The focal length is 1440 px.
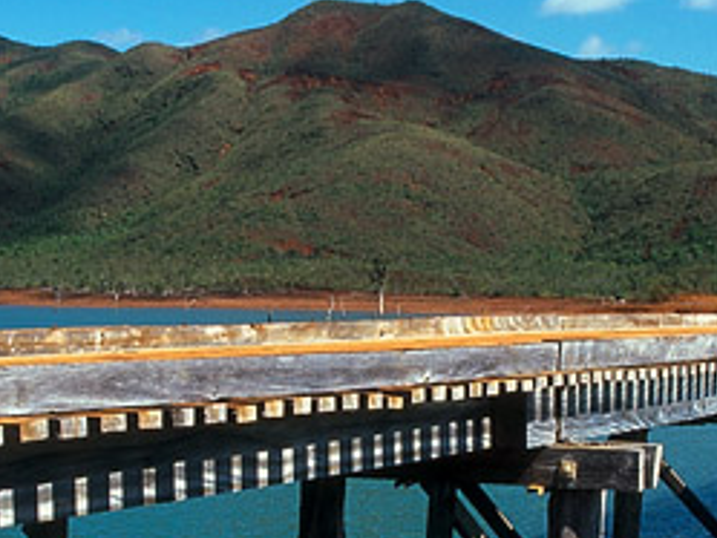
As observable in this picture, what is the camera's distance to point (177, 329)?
1157 cm

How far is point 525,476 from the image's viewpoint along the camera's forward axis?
870 cm

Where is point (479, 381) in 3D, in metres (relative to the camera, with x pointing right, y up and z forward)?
(0.70, -0.65, 8.32)

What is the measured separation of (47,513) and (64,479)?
0.55 ft

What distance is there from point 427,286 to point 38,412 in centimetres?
7409

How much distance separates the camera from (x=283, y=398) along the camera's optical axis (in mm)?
7004

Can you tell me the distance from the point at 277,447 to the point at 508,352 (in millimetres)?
1793

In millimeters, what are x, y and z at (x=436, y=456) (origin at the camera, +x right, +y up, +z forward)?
(463, -1118, 8532)

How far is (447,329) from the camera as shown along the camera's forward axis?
48.2ft

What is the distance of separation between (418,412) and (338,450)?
0.76m

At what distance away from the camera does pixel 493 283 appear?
259ft

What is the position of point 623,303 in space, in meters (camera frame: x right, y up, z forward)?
(10.93, -1.40, 58.68)

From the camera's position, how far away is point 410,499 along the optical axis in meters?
23.1

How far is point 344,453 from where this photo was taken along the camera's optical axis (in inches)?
308

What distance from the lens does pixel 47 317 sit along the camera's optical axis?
7480 cm

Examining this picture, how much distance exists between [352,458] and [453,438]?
39.7 inches

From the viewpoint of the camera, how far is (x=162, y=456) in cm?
676
